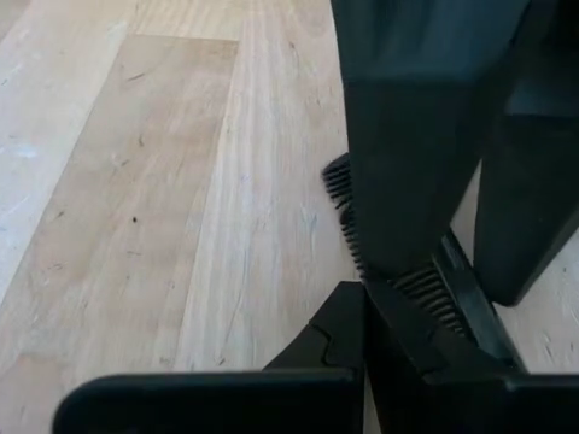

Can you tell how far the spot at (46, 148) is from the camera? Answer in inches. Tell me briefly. 5.6 in, roughly.
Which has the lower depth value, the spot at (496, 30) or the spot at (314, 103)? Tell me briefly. The spot at (496, 30) is closer.
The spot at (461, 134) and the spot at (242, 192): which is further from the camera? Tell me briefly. I'd go with the spot at (242, 192).
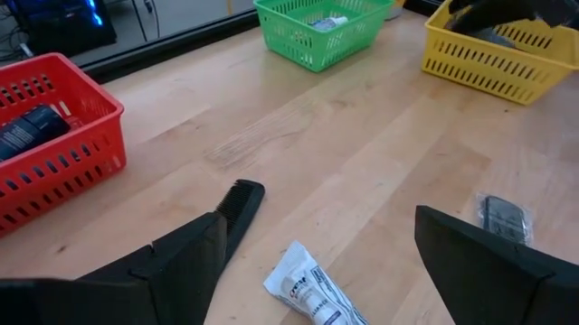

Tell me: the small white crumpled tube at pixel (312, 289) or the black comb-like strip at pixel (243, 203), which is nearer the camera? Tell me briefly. The closer one is the small white crumpled tube.
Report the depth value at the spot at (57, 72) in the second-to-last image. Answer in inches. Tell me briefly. 6.4 in, roughly.
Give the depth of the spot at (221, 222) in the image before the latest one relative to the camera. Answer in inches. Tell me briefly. Close to 5.1 in.
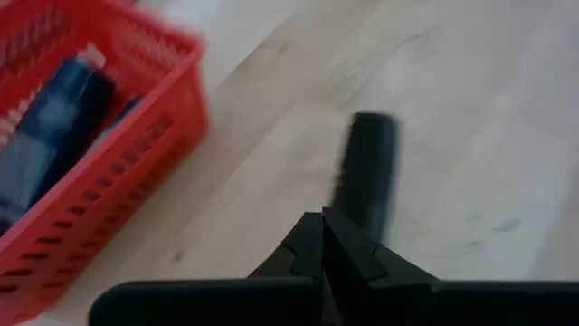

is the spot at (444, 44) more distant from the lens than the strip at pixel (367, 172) yes
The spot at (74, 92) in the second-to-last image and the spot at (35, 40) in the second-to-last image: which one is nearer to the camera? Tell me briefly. The spot at (74, 92) in the second-to-last image is the nearer one.
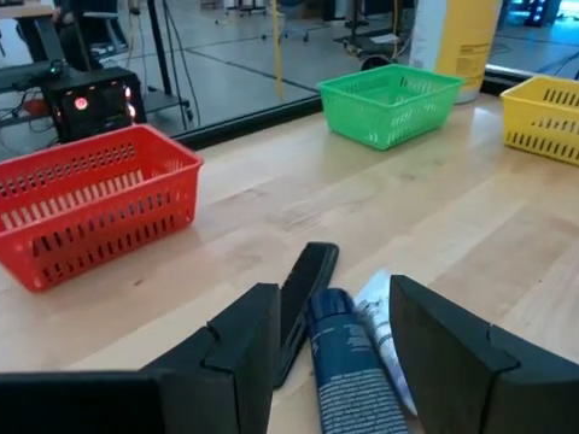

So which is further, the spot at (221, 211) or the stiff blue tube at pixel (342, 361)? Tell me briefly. The spot at (221, 211) lies farther out.
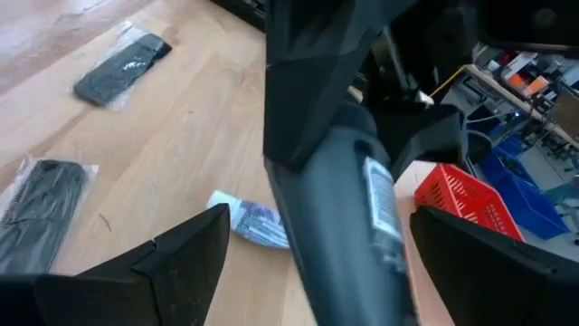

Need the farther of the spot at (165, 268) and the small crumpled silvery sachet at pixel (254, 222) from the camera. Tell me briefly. That would be the small crumpled silvery sachet at pixel (254, 222).
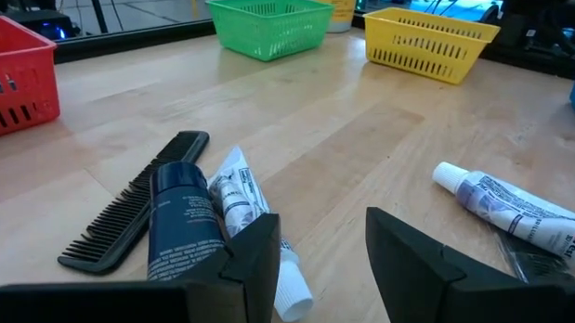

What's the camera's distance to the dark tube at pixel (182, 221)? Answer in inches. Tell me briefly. That's 5.3 in.
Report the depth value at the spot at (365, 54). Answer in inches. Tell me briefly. It's 16.4 in away.
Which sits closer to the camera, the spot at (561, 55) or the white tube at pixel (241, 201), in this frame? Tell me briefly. Closer: the white tube at pixel (241, 201)
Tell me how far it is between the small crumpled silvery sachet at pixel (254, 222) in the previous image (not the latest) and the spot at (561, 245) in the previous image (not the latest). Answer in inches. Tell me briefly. Best guess: 125.6 in.
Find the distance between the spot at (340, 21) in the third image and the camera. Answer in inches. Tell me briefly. Somewhere near 7.8 in.
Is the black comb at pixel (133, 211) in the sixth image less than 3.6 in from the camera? no
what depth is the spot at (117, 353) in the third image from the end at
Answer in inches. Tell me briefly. I'd estimate 8.8 in.
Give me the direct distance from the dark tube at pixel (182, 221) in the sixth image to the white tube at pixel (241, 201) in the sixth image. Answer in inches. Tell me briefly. Around 1.1 in.
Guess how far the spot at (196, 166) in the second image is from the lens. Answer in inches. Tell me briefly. That's 9.6 in.
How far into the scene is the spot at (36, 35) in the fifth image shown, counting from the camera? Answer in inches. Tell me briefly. Estimated at 9.7 in.
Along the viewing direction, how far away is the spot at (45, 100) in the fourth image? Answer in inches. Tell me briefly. 85.8 in, roughly.
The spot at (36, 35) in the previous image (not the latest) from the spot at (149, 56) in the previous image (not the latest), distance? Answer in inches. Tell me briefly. Roughly 3.4 in.
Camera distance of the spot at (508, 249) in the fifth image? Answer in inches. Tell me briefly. Looks like 2.7 in.
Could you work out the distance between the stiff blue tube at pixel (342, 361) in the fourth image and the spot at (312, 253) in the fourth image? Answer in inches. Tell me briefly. Around 4.3 in, point to point.
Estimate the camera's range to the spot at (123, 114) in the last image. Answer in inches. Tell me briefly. Maybe 10.2 in.
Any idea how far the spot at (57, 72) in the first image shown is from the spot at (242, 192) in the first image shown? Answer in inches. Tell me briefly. It's about 3.7 in.
